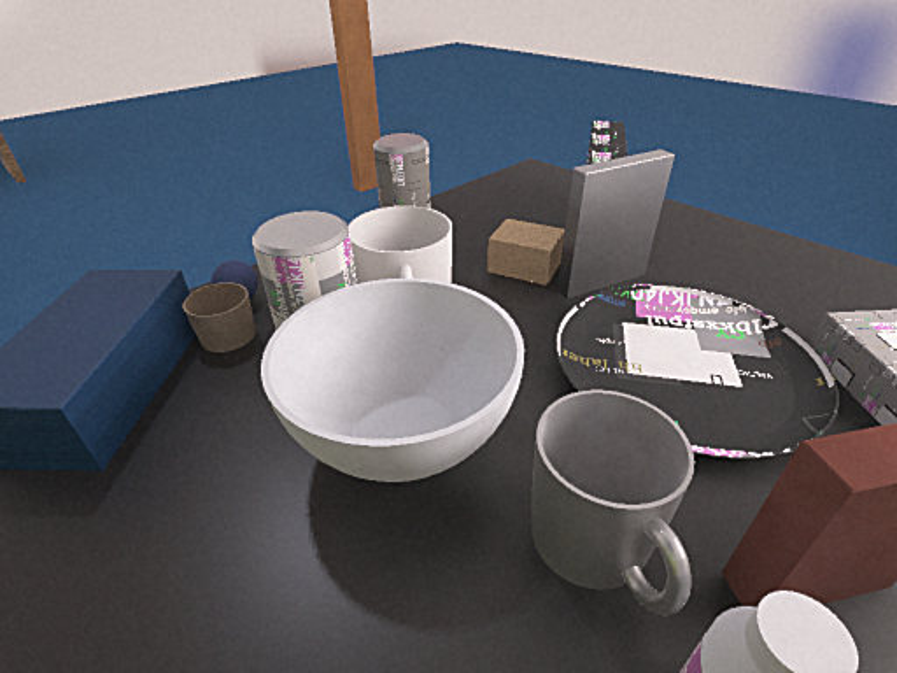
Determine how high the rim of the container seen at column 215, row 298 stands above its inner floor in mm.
About 36 millimeters.
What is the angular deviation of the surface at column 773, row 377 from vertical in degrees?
About 90°.
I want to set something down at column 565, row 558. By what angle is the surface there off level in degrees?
About 86°.
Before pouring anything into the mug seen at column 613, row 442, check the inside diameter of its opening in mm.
About 72 millimeters.
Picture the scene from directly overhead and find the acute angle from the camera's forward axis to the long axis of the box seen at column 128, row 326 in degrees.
About 2°.
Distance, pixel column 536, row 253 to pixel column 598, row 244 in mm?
About 61 millimeters.
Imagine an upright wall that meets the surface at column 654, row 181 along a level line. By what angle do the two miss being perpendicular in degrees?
About 90°.
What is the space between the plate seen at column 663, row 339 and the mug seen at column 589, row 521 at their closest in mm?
About 44 millimeters.
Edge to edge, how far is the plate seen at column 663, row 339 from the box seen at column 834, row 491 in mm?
About 57 millimeters.
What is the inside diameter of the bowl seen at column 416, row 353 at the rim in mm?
About 153 millimeters.
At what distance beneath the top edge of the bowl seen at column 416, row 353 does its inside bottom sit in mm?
About 78 millimeters.
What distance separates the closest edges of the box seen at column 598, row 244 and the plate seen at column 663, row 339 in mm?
About 22 millimeters.
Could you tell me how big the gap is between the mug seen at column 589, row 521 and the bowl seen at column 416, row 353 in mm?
About 22 millimeters.
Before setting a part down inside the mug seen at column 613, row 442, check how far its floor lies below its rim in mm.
About 76 millimeters.
